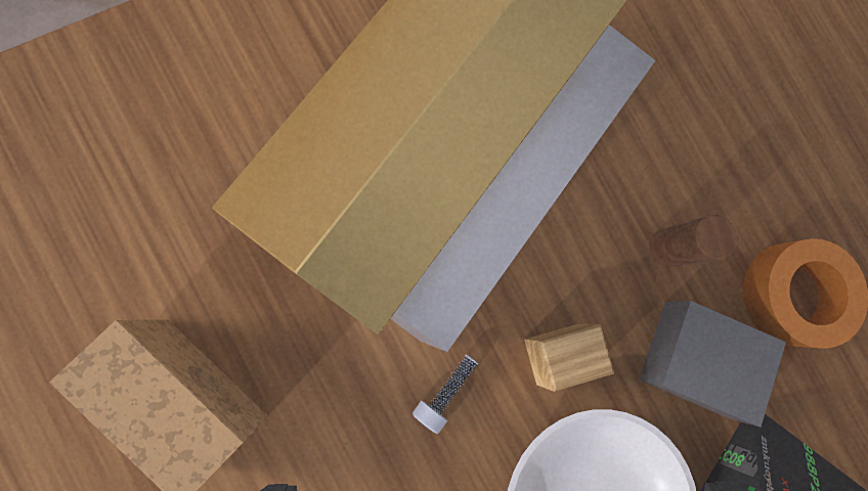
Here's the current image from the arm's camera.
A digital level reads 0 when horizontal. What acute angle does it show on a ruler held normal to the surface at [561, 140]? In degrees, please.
90
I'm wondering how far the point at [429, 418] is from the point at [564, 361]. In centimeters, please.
6.5
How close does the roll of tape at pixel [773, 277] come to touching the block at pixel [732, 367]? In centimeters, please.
0.6
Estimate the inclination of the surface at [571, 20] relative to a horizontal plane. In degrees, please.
26
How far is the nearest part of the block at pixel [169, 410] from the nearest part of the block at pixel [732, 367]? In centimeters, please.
18.0
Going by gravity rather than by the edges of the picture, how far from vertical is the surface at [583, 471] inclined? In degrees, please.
90
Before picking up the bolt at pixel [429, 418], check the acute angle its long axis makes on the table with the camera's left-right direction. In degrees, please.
52
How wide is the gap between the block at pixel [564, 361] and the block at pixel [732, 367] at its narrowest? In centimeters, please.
2.5
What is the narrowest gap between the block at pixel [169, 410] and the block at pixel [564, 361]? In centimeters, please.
12.6
